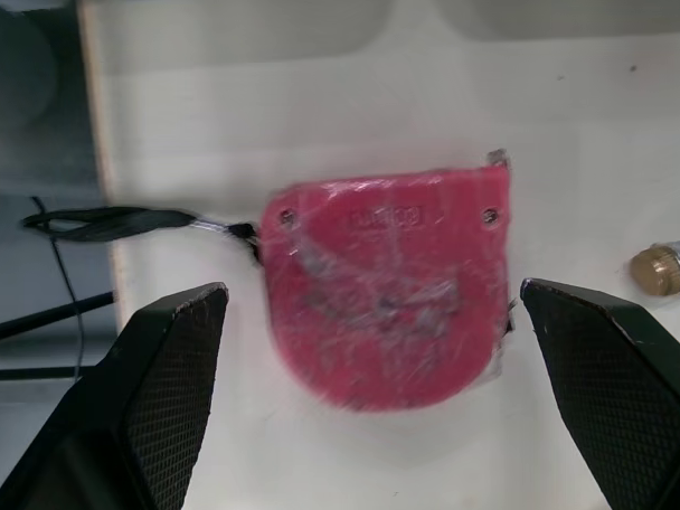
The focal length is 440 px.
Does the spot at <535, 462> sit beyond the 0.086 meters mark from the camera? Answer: Yes
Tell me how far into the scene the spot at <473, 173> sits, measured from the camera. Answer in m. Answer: Approx. 0.092 meters
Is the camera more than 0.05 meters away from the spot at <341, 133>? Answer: Yes
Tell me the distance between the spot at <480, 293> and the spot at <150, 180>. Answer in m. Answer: Approx. 0.082 meters
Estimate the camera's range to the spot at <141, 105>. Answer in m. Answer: Approx. 0.103 meters
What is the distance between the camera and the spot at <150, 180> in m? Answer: Approx. 0.106 meters
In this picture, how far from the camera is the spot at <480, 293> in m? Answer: Approx. 0.095 meters
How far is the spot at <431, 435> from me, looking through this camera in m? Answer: Approx. 0.114 meters
